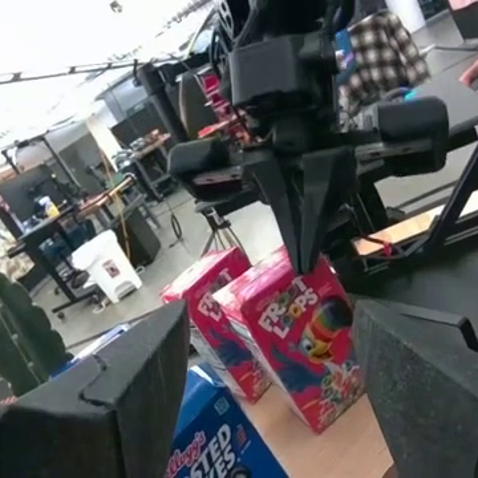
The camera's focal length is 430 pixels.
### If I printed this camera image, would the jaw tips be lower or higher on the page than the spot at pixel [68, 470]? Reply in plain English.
In the camera image, the jaw tips appear higher than the spot at pixel [68, 470].

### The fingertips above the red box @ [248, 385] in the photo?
Yes.

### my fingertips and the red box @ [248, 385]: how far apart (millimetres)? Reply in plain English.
Measured from the fingertips, the red box @ [248, 385] is 282mm away.

